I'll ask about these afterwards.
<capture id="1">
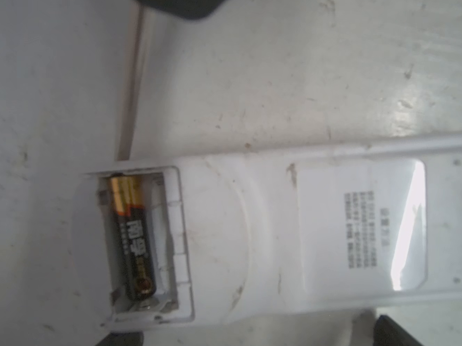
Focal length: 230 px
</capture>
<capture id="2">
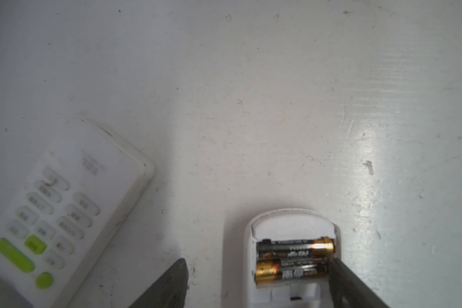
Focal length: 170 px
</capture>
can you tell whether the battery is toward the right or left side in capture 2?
right
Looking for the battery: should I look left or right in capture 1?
left
